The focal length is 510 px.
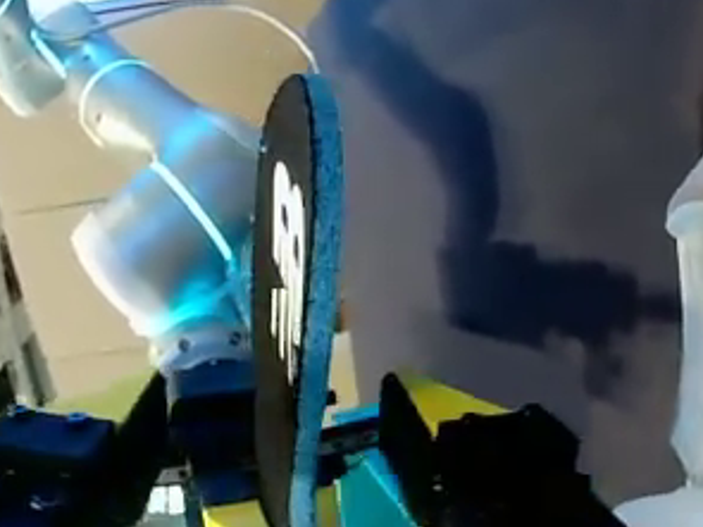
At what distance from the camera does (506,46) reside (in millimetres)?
404

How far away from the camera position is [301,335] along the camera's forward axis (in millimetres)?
93

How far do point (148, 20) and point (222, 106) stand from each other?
0.484m

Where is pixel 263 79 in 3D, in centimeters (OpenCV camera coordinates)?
(-36.2, -76.5, 198.6)

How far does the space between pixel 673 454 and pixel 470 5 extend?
42.9 centimetres

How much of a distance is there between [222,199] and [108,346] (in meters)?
2.140

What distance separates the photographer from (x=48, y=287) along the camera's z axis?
1976 mm

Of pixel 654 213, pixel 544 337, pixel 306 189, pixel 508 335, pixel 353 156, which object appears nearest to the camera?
pixel 306 189

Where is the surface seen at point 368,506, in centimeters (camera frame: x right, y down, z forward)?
(3.8, 39.4, 75.0)

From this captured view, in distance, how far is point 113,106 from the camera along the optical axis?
42.9 centimetres

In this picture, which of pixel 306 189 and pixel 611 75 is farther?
pixel 611 75

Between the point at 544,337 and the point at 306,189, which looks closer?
the point at 306,189

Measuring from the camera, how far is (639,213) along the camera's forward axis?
0.313m

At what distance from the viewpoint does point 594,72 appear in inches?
12.58

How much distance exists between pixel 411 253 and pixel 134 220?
41.6cm

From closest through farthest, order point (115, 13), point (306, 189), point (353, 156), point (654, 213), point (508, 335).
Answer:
point (306, 189) < point (654, 213) < point (508, 335) < point (353, 156) < point (115, 13)

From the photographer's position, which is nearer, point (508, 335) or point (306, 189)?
point (306, 189)

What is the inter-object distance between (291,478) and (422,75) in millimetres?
532

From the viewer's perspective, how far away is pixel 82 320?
6.827 feet

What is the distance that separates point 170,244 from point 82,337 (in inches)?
83.12

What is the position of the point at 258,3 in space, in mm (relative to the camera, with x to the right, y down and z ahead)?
(-383, -1115, 1941)

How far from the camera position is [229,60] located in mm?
1918

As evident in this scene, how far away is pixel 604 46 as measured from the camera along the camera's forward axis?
0.302 metres
